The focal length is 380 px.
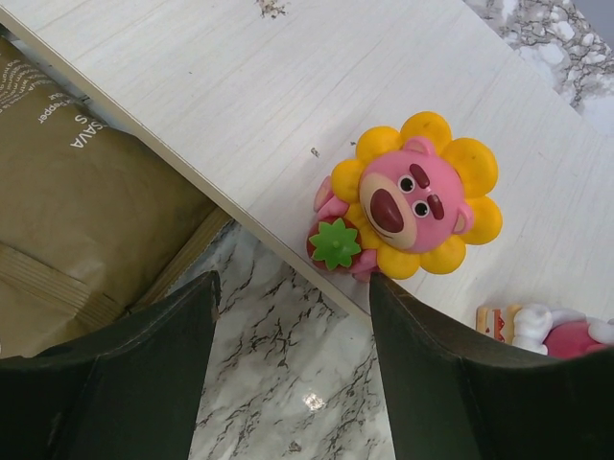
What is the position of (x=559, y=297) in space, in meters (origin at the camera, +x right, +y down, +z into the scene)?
(0.131, 0.033, 0.195)

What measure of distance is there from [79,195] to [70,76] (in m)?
0.048

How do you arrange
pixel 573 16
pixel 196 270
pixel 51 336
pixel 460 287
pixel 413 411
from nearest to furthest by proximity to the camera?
pixel 413 411
pixel 51 336
pixel 460 287
pixel 196 270
pixel 573 16

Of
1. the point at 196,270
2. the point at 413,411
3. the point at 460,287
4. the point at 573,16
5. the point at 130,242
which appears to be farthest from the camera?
the point at 573,16

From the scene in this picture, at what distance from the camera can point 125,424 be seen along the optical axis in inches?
2.90

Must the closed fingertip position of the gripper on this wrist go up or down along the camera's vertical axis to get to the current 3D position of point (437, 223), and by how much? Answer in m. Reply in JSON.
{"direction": "up", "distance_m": 0.022}

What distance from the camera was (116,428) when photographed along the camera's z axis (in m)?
0.071

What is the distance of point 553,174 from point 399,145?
0.139 metres

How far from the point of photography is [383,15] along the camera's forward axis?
0.205 meters

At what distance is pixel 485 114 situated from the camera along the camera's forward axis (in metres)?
0.212

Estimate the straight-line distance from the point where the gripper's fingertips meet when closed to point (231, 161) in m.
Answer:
0.056

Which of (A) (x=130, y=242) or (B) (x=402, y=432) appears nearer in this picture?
(B) (x=402, y=432)

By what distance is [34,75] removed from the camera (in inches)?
6.69

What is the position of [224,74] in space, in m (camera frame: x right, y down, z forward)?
(-0.037, -0.071, 0.164)

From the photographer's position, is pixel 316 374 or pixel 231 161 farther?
pixel 316 374

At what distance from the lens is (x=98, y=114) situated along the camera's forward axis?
176mm

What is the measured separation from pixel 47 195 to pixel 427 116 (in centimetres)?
15.0

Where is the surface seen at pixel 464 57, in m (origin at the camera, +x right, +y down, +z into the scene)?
(0.091, -0.104, 0.218)

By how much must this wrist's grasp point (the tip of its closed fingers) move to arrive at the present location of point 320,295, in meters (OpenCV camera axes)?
(0.013, 0.017, 0.073)

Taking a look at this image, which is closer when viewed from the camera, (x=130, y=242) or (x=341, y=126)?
(x=130, y=242)

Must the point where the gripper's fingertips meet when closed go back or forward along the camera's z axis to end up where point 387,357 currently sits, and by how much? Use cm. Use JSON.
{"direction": "back", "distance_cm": 3.1}

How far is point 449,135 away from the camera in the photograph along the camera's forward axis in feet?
0.422

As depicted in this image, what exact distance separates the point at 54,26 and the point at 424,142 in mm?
148

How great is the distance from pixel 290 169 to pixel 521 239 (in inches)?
5.06

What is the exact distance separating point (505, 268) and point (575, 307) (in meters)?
0.048

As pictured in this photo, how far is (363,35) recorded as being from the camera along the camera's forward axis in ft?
0.645

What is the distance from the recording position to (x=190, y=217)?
17.9cm
